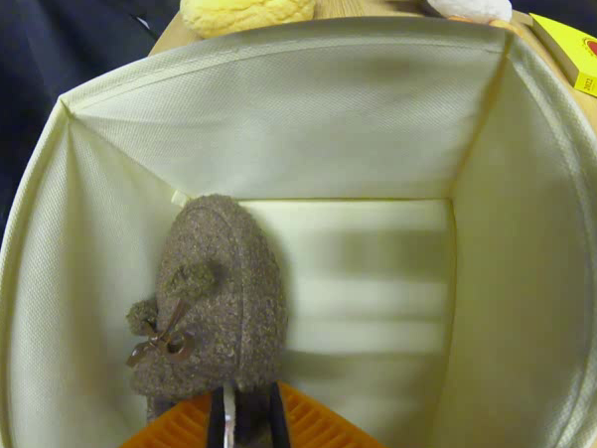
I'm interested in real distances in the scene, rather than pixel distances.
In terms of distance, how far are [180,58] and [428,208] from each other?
200 mm

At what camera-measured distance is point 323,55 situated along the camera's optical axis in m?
0.109

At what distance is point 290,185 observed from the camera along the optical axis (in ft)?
0.745

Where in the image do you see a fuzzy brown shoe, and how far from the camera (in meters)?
[217, 294], 0.151 meters

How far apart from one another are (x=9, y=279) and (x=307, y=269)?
7.81 inches

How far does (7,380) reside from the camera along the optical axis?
0.269 ft

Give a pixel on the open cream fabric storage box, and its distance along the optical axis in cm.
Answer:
(284, 101), 13.8 cm

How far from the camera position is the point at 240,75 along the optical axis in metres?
0.120

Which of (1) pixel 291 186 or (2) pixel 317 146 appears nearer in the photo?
(2) pixel 317 146

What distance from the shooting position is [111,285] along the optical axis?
0.163 metres

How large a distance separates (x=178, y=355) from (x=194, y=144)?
5.07 inches

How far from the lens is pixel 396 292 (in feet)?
0.747

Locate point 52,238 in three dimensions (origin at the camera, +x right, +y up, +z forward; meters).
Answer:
(-0.115, -0.005, 0.122)

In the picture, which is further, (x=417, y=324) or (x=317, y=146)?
(x=417, y=324)

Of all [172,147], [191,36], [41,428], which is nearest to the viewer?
[41,428]

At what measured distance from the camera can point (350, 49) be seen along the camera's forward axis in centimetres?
10.4

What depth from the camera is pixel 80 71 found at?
1.859 feet

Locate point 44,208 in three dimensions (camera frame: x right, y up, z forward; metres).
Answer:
(-0.116, 0.012, 0.118)

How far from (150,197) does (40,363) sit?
0.450 ft
